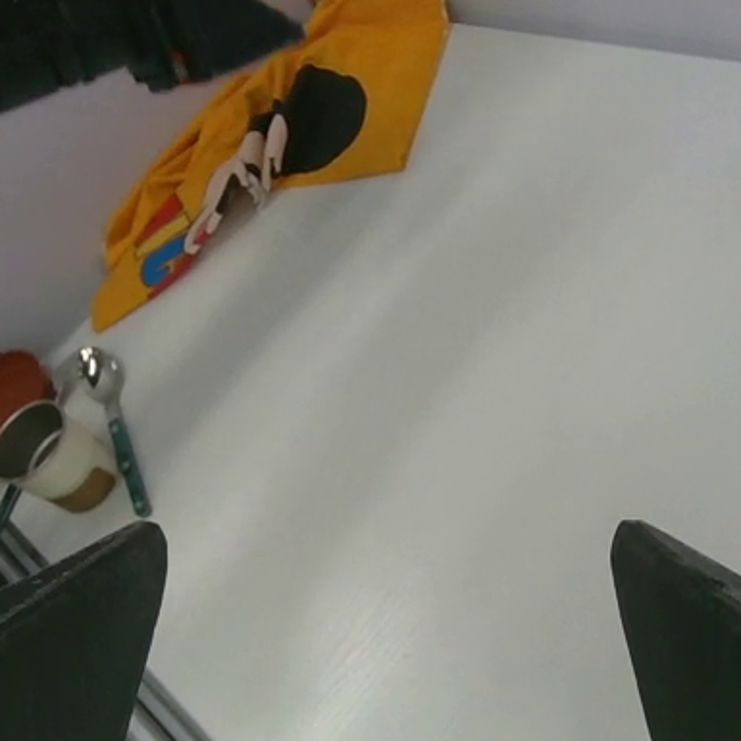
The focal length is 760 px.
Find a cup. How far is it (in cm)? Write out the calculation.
Pixel: (45, 451)
Edge pixels: (1, 427), (114, 484)
Size in the image = √((114 - 1)² + (484 - 427)²) = 127 px
Physical size ≈ 10.5 cm
Depth = focal length × physical size / size in the image = 760 × 10.5 / 127 = 62.8 cm
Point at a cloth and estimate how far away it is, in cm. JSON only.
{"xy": [332, 106], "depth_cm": 81.9}
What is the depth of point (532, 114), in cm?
71.5
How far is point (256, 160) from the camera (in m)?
0.789
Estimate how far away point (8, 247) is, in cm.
80.1
